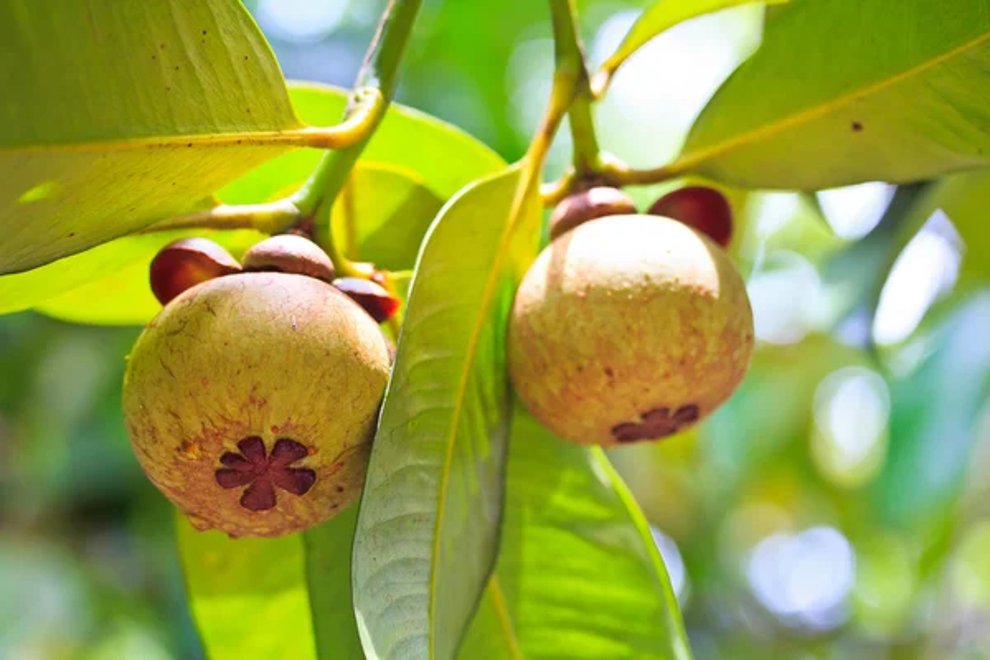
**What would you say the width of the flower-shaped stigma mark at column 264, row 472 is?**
roughly 2.2 centimeters

